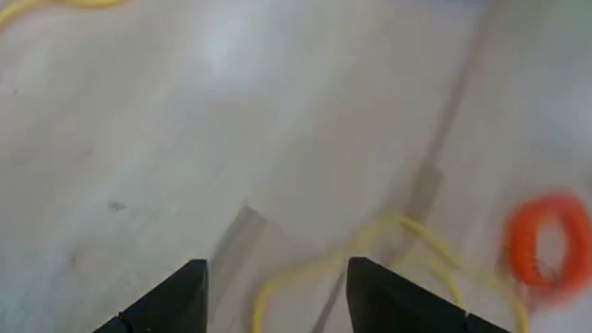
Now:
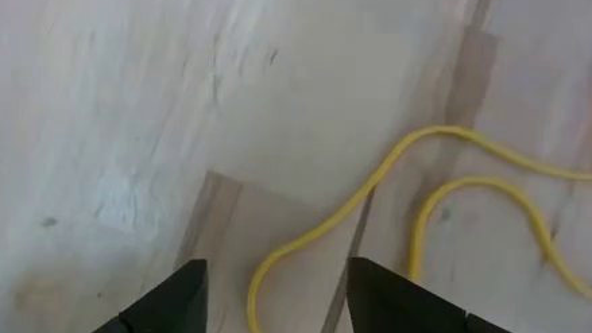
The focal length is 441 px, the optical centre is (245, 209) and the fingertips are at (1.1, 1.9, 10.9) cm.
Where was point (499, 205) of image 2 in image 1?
[435, 285]
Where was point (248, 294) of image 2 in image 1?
[255, 307]
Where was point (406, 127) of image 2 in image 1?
[382, 210]
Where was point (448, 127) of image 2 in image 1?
[409, 220]
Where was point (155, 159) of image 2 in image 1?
[209, 186]
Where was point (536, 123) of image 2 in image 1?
[461, 235]
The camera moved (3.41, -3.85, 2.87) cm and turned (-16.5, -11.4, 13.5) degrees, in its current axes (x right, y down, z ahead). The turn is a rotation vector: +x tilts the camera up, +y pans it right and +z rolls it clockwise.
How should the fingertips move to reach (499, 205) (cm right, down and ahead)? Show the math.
In image 1: (435, 285)
Lens distortion: small
With the camera's turn undone = (435, 285) rotated by (16.5, 11.4, -13.5) degrees = (551, 95)
Shift in y = 95 - 205 = -110 px
Pixels from centre = 95 - 209 = -114 px
Depth = (focal length * move down - pixels from centre * move ahead) / shift = (441 * (-3.85) - (-114) * 2.87) / (-110) = (-1697.85 - (-327.18)) / (-110) = -1370.67 / (-110) = 12.5 cm
Right of the camera = (x - centre x) * depth / focal length = (499 - 245) * 12.5 / 441 = 7.2 cm
Down from the camera = (y - centre y) * depth / focal length = (205 - 209) * 12.5 / 441 = -0.1 cm
From the fingertips = (right, down, depth) - fingertips = (7.2, -0.1, 12.5) - (1.1, 1.9, 10.9) = (6.1, -2.0, 1.6) cm
Would closing now pinch that exact spot? no
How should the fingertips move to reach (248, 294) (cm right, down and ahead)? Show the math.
In image 1: (255, 307)
Lens distortion: small
With the camera's turn undone = (255, 307) rotated by (16.5, 11.4, -13.5) degrees = (351, 164)
Shift in y = 164 - 294 = -130 px
Pixels from centre = 164 - 209 = -45 px
Depth = (focal length * move down - pixels from centre * move ahead) / shift = (441 * (-3.85) - (-45) * 2.87) / (-130) = (-1697.85 - (-129.15)) / (-130) = -1568.7 / (-130) = 12.1 cm
Right of the camera = (x - centre x) * depth / focal length = (248 - 245) * 12.1 / 441 = 0.1 cm
Down from the camera = (y - centre y) * depth / focal length = (294 - 209) * 12.1 / 441 = 2.3 cm
From the fingertips = (right, down, depth) - fingertips = (0.1, 2.3, 12.1) - (1.1, 1.9, 10.9) = (-1.0, 0.4, 1.2) cm
Would closing now pinch that exact spot? maybe
